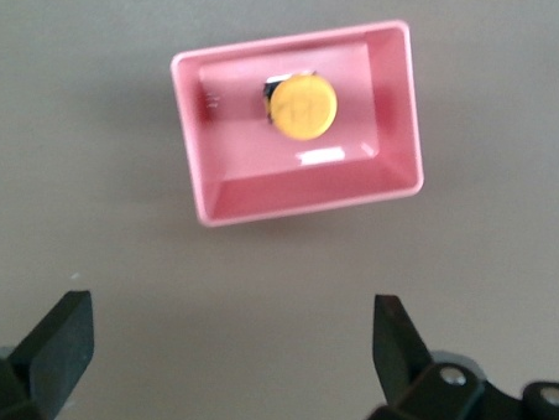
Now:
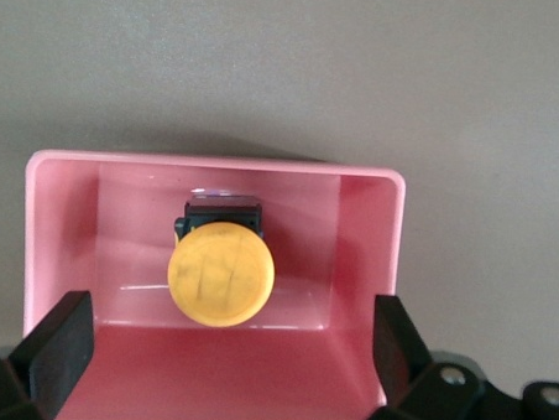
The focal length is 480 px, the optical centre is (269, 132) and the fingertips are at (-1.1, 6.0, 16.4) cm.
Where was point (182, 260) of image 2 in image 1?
[278, 100]
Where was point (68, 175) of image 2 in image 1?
[195, 69]
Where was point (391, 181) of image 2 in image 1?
[399, 29]
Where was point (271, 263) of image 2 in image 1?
[333, 93]
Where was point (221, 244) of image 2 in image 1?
[300, 85]
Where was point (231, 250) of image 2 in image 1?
[307, 88]
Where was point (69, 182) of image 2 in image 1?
[196, 75]
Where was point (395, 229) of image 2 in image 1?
[407, 63]
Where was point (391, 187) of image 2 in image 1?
[400, 34]
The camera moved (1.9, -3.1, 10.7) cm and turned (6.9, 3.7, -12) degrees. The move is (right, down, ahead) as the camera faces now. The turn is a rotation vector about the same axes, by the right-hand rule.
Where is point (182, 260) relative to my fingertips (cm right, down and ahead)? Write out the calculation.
In image 1: (278, 100)
Lens distortion: small
Corrected for the turn = (278, 100) rotated by (-6.9, -3.7, 12) degrees = (248, 157)
Shift in y = 157 - 260 = -103 px
Pixels from centre = 157 - 132 = 25 px
Depth = (focal length × move down - pixels from centre × move ahead) / shift = (480 × (-3.1) - 25 × 10.7) / (-103) = (-1488 - 267.5) / (-103) = -1755.5 / (-103) = 17.0 cm
Right of the camera = (x - centre x) × depth / focal length = (182 - 269) × 17.0 / 480 = -3.1 cm
Down from the camera = (y - centre y) × depth / focal length = (260 - 132) × 17.0 / 480 = 4.5 cm
Offset = (right, down, depth) - fingertips = (-3.1, 4.5, 17.0) - (-1.1, 6.0, 16.4) = (-2.0, -1.5, 0.6) cm
Between the fingers? maybe
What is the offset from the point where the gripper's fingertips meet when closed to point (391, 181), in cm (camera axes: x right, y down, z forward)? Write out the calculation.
In image 1: (399, 29)
Lens distortion: small
Corrected for the turn = (399, 29) rotated by (-6.9, -3.7, 12) degrees = (377, 114)
Shift in y = 114 - 181 = -67 px
Pixels from centre = 114 - 132 = -18 px
Depth = (focal length × move down - pixels from centre × move ahead) / shift = (480 × (-3.1) - (-18) × 10.7) / (-67) = (-1488 - (-192.6)) / (-67) = -1295.4 / (-67) = 19.3 cm
Right of the camera = (x - centre x) × depth / focal length = (391 - 269) × 19.3 / 480 = 4.9 cm
Down from the camera = (y - centre y) × depth / focal length = (181 - 132) × 19.3 / 480 = 2.0 cm
Offset = (right, down, depth) - fingertips = (4.9, 2.0, 19.3) - (-1.1, 6.0, 16.4) = (6.0, -4.0, 2.9) cm
Between the fingers? no
